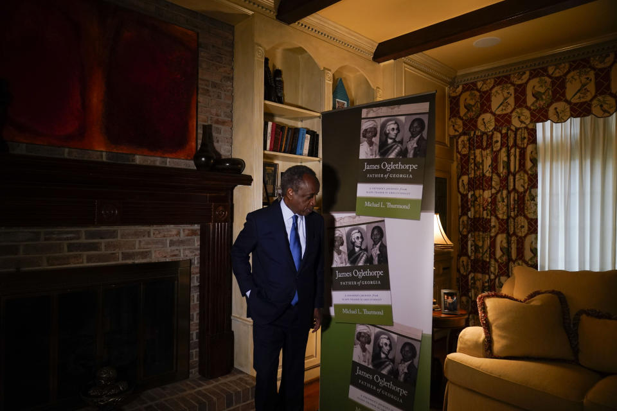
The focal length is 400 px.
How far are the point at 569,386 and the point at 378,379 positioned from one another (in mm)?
1031

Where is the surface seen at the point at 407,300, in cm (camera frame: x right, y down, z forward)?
(54, 52, 217)

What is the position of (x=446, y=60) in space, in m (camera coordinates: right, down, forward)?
(1.51, -1.59, 4.33)

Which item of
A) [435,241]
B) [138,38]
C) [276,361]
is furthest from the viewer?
[435,241]

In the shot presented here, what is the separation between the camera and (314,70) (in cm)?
351

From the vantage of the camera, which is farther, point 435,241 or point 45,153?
point 435,241

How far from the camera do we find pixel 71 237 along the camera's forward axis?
232cm

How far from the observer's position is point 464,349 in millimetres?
2639

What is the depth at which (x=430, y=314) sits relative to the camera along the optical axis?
2070 mm

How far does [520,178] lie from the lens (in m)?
4.19

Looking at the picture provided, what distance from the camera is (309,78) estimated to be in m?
3.55

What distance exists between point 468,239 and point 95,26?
411 centimetres

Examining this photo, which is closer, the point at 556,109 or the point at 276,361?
the point at 276,361

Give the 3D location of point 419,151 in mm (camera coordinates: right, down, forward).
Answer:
(598, -293, 2137)

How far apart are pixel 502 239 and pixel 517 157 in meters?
0.89

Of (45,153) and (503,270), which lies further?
(503,270)

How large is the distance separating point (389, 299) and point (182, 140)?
1751 mm

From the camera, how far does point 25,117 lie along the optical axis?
2152 millimetres

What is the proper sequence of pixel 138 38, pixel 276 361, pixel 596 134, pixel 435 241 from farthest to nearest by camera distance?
pixel 596 134, pixel 435 241, pixel 138 38, pixel 276 361

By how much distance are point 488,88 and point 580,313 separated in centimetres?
274

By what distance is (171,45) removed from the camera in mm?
2727

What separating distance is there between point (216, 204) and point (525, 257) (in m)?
3.24

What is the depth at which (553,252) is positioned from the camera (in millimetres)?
4113
